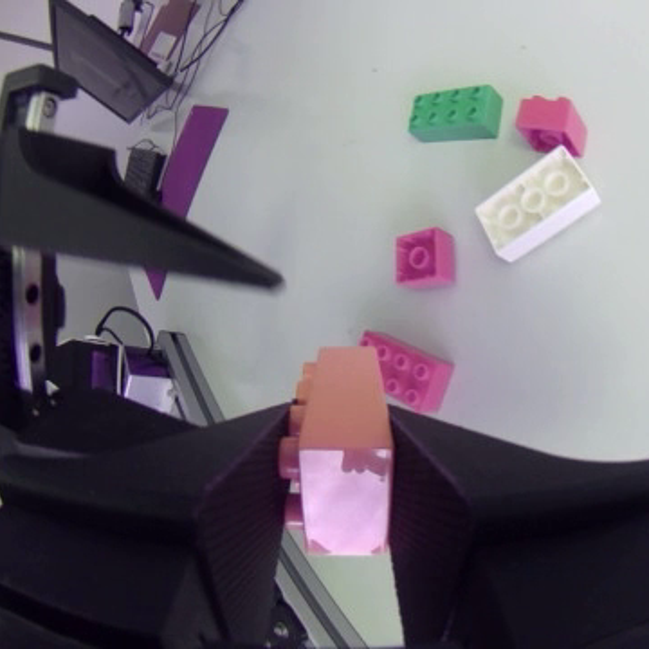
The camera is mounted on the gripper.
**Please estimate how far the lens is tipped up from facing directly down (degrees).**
50°.

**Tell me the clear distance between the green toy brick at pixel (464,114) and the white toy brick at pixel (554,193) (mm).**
48mm.

